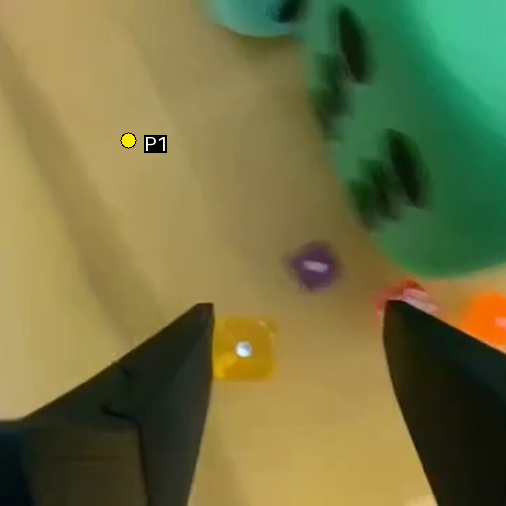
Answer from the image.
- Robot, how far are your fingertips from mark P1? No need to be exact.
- 4 inches
